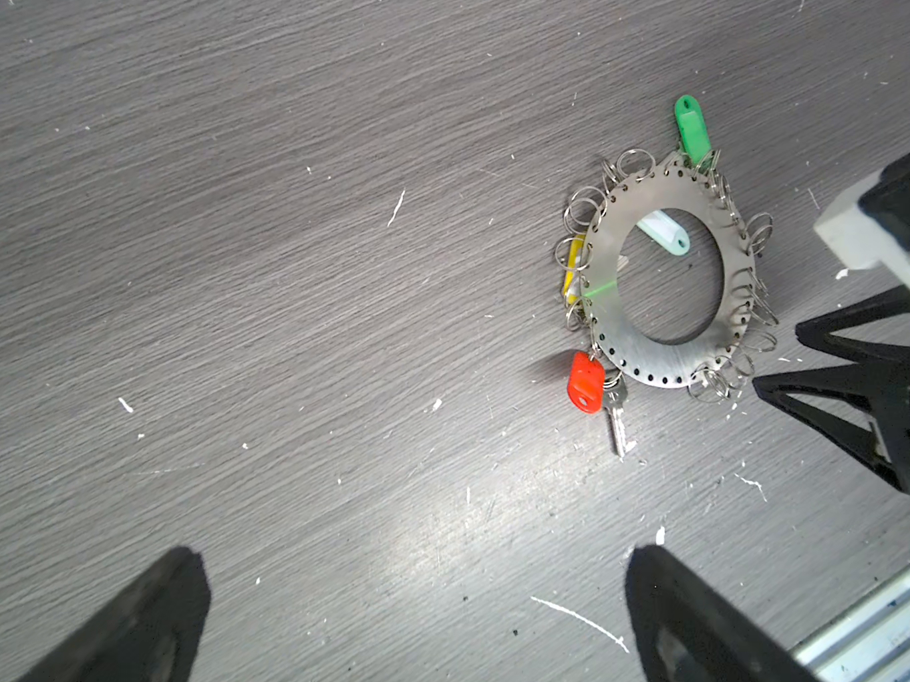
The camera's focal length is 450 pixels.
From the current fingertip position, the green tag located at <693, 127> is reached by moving 19.8 centimetres right, 6.0 centimetres up and 26.8 centimetres forward.
